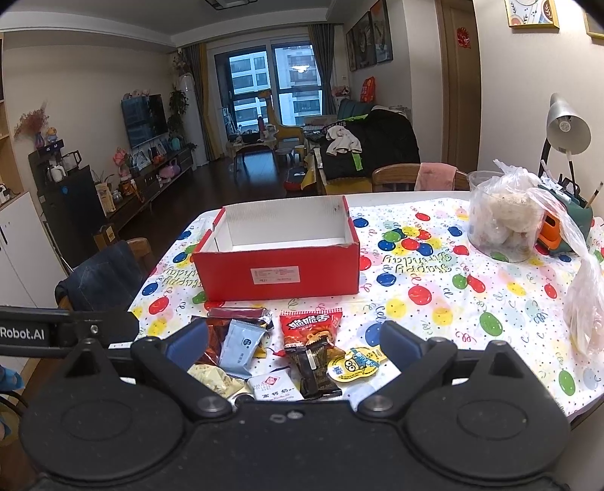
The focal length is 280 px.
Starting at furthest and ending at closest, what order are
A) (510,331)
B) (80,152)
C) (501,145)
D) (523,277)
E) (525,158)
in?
(80,152)
(501,145)
(525,158)
(523,277)
(510,331)

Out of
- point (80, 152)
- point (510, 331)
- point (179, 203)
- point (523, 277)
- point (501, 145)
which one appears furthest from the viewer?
point (179, 203)

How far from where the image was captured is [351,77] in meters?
3.829

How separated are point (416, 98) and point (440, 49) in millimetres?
536

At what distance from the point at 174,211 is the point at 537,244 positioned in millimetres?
3200

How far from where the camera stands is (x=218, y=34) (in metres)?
3.487

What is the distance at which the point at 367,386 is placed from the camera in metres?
0.337

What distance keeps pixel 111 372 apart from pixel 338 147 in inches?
86.48

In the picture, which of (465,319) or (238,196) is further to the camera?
(238,196)

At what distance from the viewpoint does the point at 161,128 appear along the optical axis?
3754mm

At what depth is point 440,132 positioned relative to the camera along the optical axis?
206.1 cm

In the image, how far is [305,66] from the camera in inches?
167.25

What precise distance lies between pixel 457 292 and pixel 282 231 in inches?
16.05

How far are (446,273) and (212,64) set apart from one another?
5362 mm

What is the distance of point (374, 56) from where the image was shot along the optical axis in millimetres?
2511

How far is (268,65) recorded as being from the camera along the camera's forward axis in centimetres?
423.3

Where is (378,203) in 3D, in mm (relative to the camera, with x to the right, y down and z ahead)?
(246, -161, 805)

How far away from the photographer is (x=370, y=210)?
765mm

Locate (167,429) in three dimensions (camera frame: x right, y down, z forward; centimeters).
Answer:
(-2.6, 3.5, 4.4)

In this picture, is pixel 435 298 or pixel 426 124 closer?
pixel 435 298

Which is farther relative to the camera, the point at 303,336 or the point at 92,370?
the point at 303,336

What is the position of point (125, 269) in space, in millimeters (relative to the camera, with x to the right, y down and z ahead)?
(-496, 36, 712)

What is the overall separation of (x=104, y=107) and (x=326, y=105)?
3690 mm
